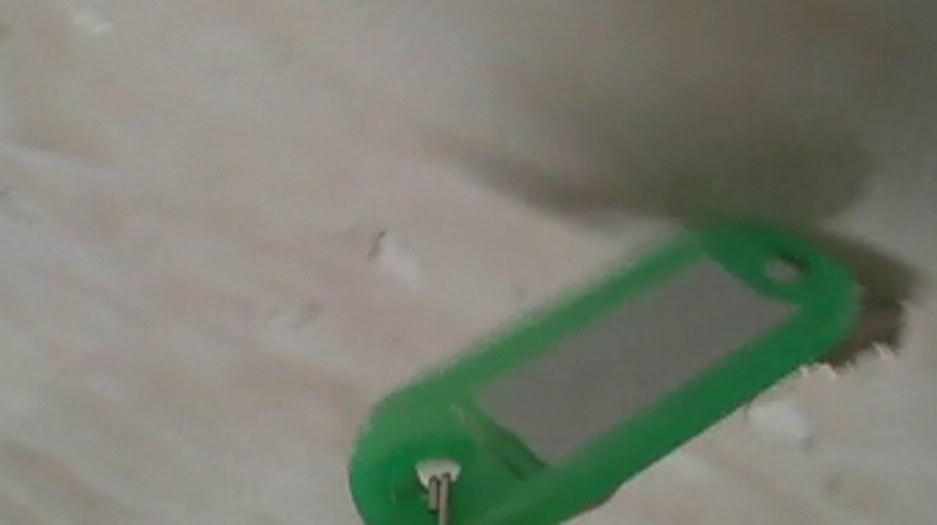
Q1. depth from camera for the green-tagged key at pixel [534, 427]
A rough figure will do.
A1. 10 centimetres

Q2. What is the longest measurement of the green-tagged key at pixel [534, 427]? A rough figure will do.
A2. 5 centimetres

